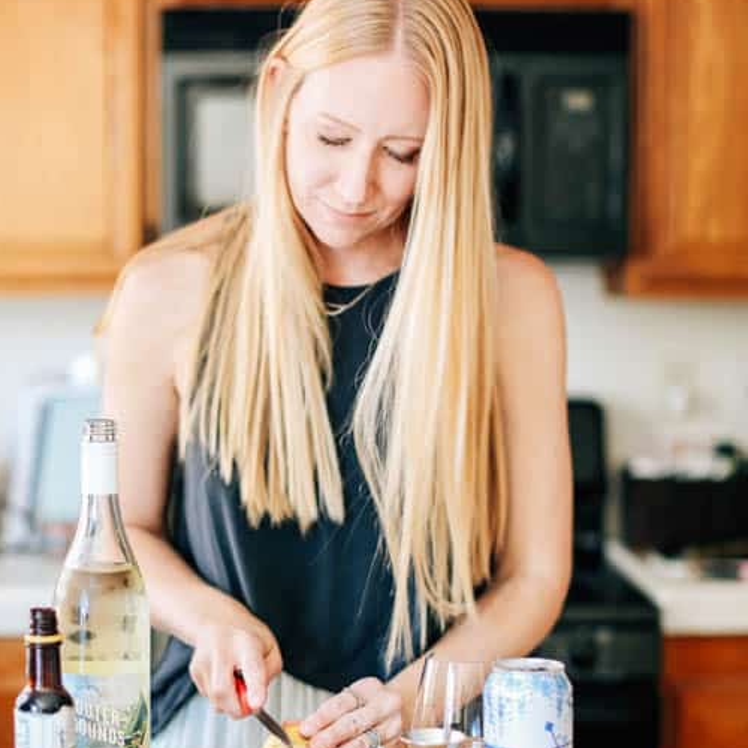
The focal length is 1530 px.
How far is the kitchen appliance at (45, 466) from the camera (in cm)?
310.2
